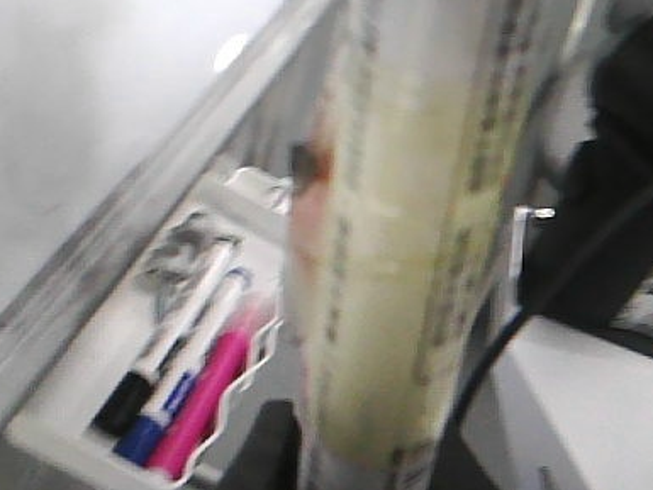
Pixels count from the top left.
checking depth order, the point at (528, 358) or the point at (97, 4) nearer the camera?
=> The point at (97, 4).
checking depth order, the point at (251, 455) or the point at (5, 136) nearer the camera?
=> The point at (251, 455).
If you measured straight from the point at (19, 165) to the point at (56, 283) with a ruler, what would you get?
=> 3.5 centimeters.
Estimate the camera's range to the point at (68, 9).
=> 26.8 centimeters.
